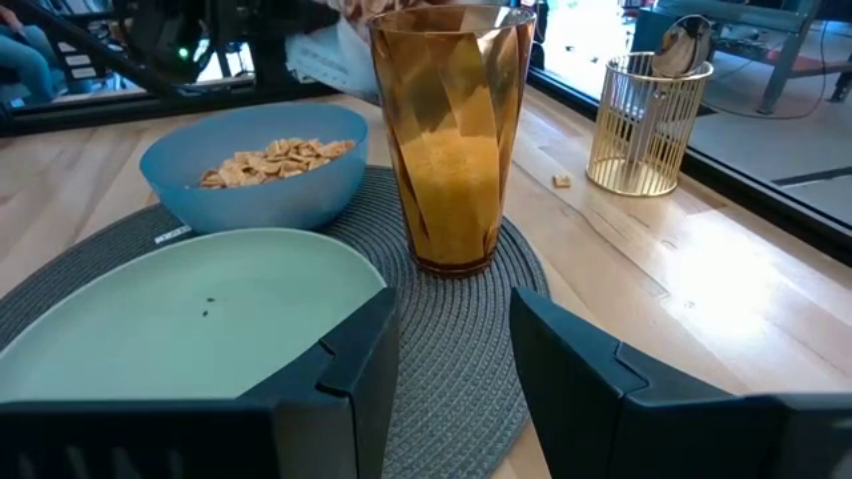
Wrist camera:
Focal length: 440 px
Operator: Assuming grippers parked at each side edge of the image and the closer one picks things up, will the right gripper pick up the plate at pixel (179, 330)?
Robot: no
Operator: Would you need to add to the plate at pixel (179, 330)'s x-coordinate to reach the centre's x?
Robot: yes
